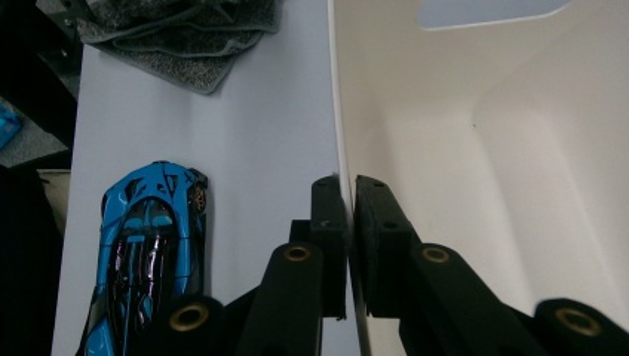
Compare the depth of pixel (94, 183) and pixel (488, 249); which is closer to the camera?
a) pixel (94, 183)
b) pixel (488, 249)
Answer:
b) pixel (488, 249)
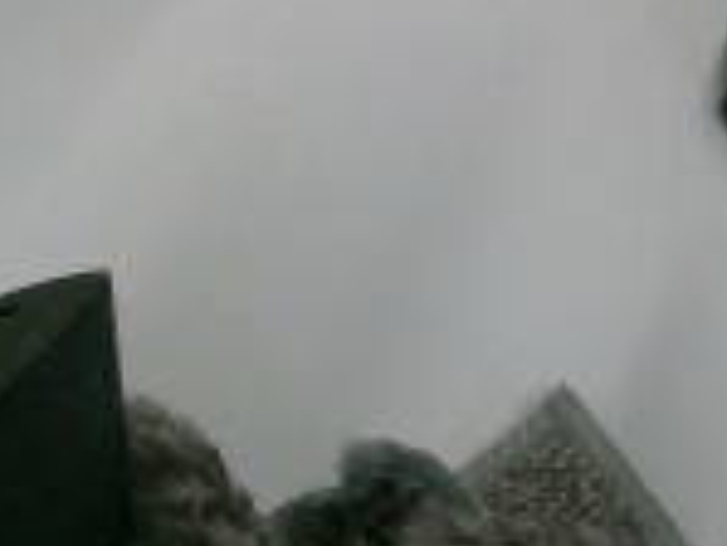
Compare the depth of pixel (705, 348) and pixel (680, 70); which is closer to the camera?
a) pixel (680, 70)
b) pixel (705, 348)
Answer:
b) pixel (705, 348)
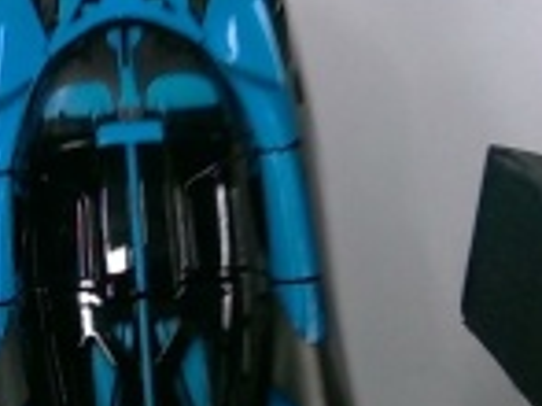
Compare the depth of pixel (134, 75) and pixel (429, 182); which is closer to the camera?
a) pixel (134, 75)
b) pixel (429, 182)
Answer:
a) pixel (134, 75)
